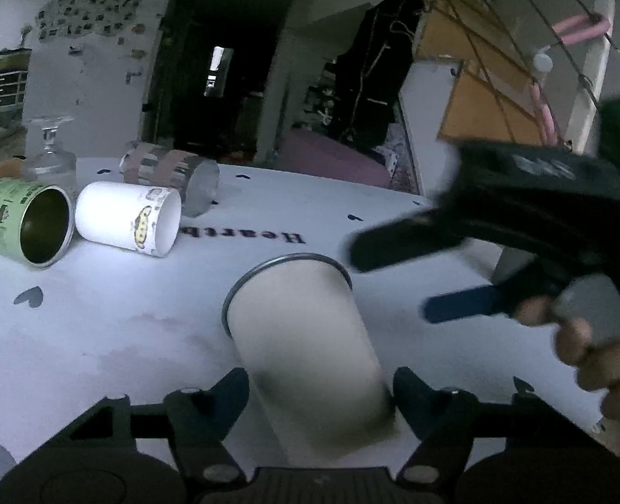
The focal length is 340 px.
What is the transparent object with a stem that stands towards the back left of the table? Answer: It is a stemmed drinking glass standing upside down.
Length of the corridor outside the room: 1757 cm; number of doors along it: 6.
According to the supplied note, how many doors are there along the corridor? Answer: 6 doors.
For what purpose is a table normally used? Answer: Supporting objects, meals or work.
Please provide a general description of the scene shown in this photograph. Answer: The photograph shows a pale tabletop with printed decoration, on which several containers have been placed, in a cluttered indoor room. A cream cylindrical object lies between the dark jaws in the foreground. A hand holding a dark device is visible on the right.
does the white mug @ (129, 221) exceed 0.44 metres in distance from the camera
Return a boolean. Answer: false
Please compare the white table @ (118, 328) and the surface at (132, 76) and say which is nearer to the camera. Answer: the white table @ (118, 328)
